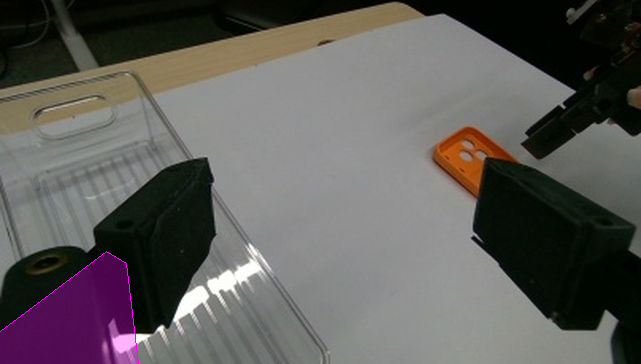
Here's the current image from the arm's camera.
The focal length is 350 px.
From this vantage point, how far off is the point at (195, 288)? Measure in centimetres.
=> 24.0 cm
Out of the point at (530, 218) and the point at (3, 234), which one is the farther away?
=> The point at (3, 234)
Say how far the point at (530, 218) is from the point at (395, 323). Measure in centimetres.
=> 19.3 cm
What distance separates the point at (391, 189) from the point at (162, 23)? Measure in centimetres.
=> 166.7 cm
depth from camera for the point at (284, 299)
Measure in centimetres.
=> 17.5 cm
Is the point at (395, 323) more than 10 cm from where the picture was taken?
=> Yes
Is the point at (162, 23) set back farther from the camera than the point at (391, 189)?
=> Yes
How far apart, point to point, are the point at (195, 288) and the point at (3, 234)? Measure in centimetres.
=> 14.2 cm
